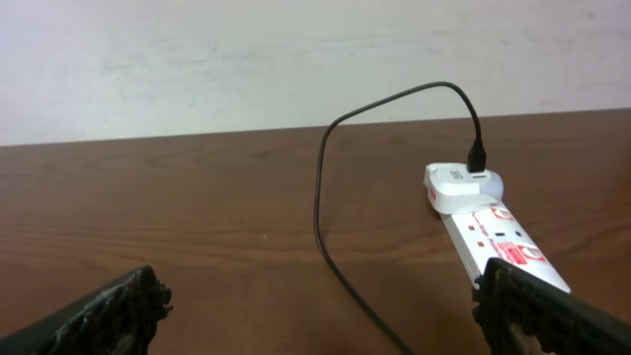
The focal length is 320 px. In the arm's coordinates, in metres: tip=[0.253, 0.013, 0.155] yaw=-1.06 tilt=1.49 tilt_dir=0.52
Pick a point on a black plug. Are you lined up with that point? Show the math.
Black plug: pixel (476, 159)
Going straight down, the gripper lands: below the picture
Error right in the picture ≈ 0.158 m
Error up in the picture ≈ 0.228 m
Picture right, in the arm's axes = (cos(yaw), sin(yaw)) = (cos(-1.06), sin(-1.06)) = (0.489, -0.872)
Picture up, in the arm's axes = (-sin(yaw), cos(yaw)) = (0.872, 0.489)
Move = error right * picture right + error up * picture up = 0.158 * (0.489, -0.872) + 0.228 * (0.872, 0.489) = (0.276, -0.026) m
New position = tip + move = (0.253, 0.013) + (0.276, -0.026) = (0.529, -0.013) m
Length of the move = sqrt(0.276^2 + (-0.026)^2) = 0.277 m
Lined up (within 0.02 m)? 0.277 >= 0.02, so no
